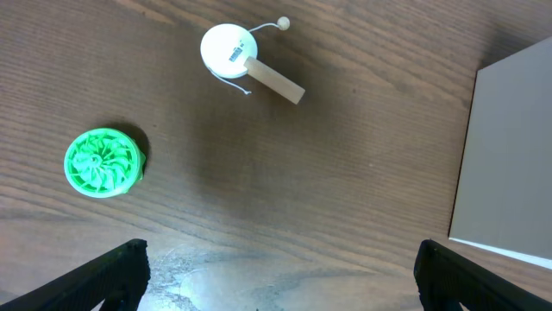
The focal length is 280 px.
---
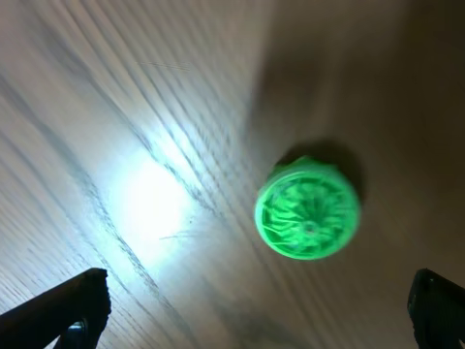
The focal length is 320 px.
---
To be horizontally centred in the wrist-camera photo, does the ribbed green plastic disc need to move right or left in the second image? left
